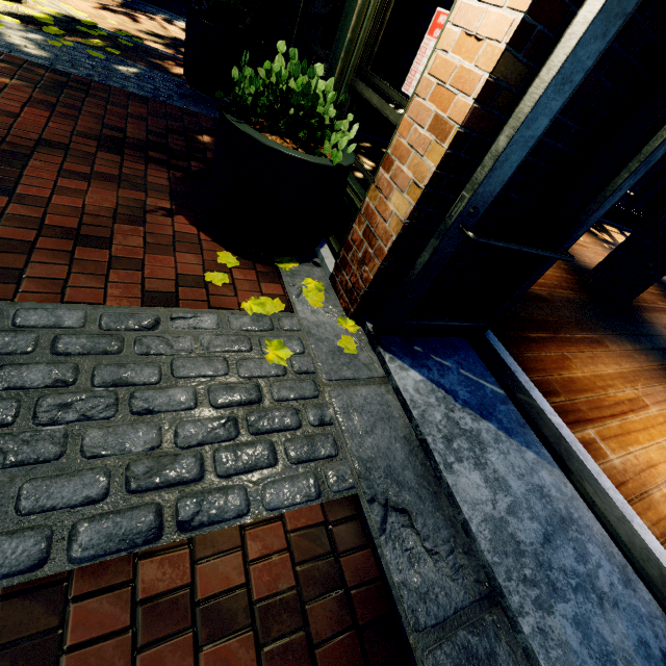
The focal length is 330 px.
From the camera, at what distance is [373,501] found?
169 cm

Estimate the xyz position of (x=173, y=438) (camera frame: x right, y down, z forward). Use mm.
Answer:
(-735, 486, 1532)

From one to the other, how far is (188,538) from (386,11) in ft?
12.7

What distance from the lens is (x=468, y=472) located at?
195 centimetres

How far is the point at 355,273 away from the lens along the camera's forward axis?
8.29 feet

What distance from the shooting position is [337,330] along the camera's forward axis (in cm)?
248

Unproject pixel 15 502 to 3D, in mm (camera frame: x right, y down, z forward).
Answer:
(-1135, 604, 1188)

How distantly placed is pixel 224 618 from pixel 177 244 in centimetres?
228

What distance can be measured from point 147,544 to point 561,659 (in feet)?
5.95

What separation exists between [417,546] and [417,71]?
2.94 m

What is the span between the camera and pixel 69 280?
6.35ft

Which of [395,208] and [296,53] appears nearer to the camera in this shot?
[395,208]

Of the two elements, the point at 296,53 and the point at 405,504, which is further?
the point at 296,53

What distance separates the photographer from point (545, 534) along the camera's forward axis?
1861 millimetres

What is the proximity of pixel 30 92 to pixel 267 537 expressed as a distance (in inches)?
178

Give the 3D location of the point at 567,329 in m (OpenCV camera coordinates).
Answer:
(2.83, -0.04, 4.02)

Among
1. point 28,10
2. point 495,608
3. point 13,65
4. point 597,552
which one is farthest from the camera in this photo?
point 28,10

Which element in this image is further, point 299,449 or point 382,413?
point 382,413

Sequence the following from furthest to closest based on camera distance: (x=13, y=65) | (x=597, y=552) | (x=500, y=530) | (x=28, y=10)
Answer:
(x=28, y=10) > (x=13, y=65) > (x=597, y=552) > (x=500, y=530)

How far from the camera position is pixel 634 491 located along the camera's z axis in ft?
7.99

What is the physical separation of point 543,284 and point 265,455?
15.7ft

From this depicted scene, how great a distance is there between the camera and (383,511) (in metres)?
1.67

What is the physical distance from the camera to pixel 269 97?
217 cm
